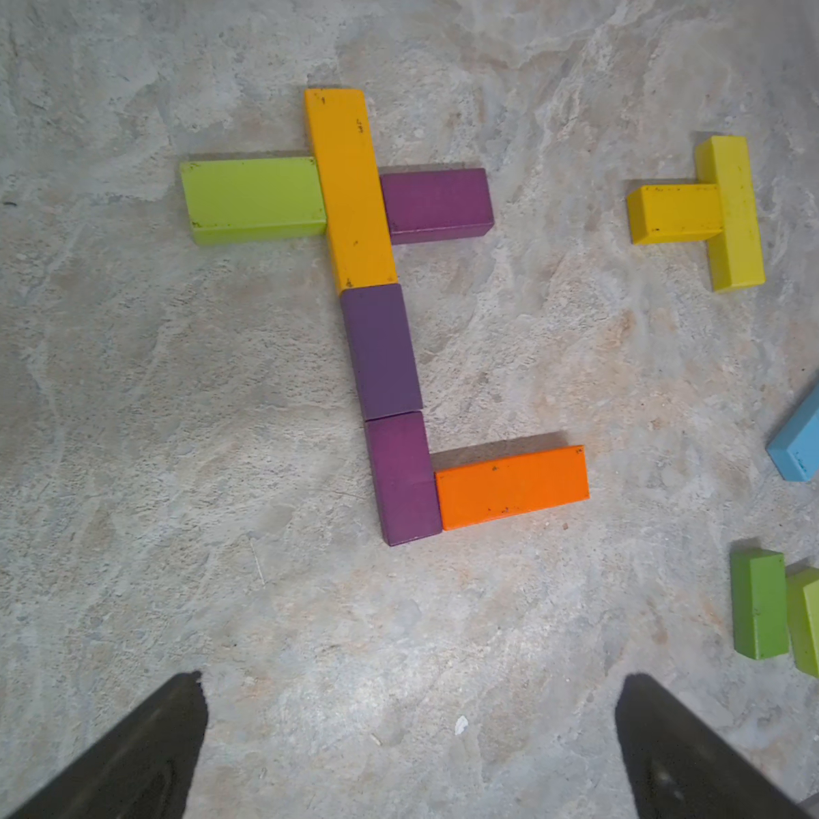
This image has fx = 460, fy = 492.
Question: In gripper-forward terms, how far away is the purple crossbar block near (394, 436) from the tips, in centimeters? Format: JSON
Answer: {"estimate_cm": 13.3}

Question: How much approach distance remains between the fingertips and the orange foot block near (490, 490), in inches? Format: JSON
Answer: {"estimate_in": 5.2}

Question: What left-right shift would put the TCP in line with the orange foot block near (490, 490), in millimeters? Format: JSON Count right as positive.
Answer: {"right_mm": 38}

